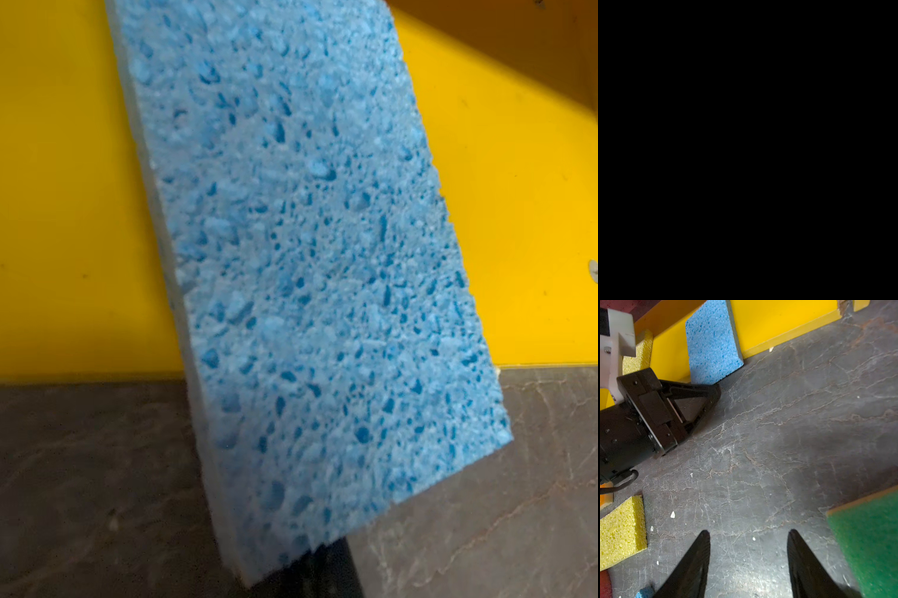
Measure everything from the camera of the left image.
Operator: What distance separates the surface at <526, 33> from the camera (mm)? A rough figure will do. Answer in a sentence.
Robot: It's roughly 171 mm from the lens.
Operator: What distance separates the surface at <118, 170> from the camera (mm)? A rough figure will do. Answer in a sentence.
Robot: It's roughly 88 mm from the lens.
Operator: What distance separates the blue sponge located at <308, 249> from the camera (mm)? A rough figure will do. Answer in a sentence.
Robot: It's roughly 87 mm from the lens.
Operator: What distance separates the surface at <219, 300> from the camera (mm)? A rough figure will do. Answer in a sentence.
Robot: It's roughly 76 mm from the lens.
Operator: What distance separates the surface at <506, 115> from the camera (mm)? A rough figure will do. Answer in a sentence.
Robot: It's roughly 152 mm from the lens.
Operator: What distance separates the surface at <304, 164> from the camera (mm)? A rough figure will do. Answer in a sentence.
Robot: It's roughly 92 mm from the lens.
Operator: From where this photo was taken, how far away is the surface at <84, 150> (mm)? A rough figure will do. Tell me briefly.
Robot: Estimated at 86 mm.
